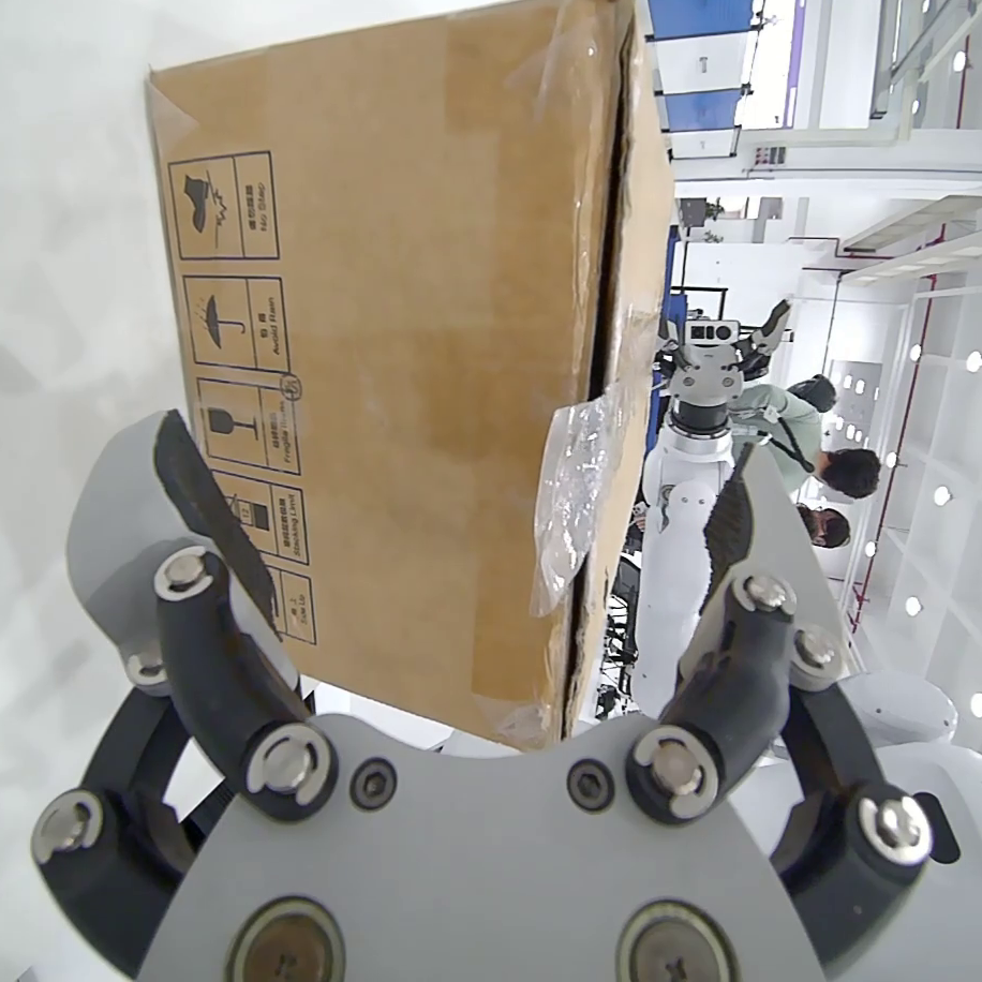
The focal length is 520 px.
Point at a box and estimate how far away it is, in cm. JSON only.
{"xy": [418, 228], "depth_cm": 15.1}
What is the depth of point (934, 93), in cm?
446.0
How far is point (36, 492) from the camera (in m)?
0.160
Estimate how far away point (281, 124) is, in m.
0.160
